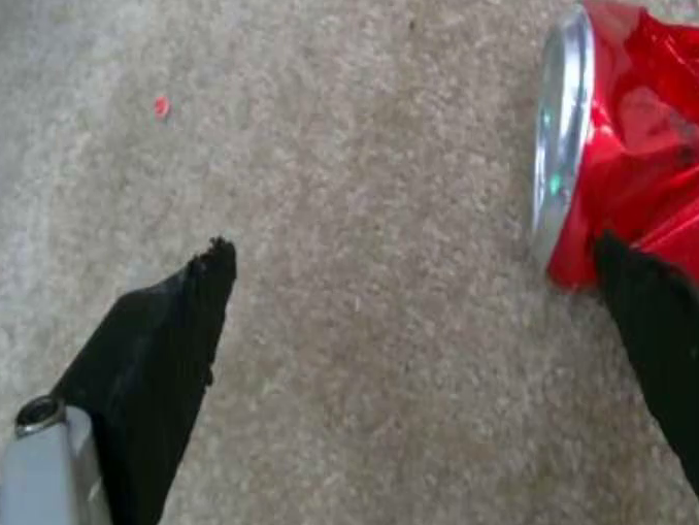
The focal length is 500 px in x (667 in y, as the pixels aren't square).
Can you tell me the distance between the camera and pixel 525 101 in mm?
175

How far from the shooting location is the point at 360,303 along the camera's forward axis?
0.175 metres

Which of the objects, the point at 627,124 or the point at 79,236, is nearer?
the point at 627,124

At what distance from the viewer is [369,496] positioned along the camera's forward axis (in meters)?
0.156

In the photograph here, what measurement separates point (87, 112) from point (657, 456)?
0.261 metres

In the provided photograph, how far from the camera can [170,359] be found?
9.8 cm

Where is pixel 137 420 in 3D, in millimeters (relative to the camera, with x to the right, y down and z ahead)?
(-35, 20, 86)

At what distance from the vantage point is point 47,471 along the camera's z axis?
0.070m

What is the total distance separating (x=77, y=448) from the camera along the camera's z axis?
74mm

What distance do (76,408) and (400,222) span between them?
11.9 cm

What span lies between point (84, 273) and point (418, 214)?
14.8cm

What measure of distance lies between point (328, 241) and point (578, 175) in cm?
9.3

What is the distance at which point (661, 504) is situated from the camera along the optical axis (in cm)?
12.8

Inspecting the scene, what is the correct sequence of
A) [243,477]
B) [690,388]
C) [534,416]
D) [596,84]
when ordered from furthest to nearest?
[243,477] > [534,416] > [596,84] > [690,388]

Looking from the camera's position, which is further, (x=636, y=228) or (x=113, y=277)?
(x=113, y=277)

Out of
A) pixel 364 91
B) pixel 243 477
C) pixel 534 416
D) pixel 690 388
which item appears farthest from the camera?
pixel 364 91

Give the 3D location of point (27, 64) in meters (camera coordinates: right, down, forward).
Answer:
(-0.173, -0.080, 0.278)

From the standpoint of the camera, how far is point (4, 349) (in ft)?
0.741

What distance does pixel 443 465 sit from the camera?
5.94 inches

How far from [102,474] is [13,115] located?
0.815 ft

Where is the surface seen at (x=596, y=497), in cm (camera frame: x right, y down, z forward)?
(6.8, 4.9, 13.4)

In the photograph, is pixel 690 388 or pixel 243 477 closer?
pixel 690 388

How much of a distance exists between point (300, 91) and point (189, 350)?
0.125 metres
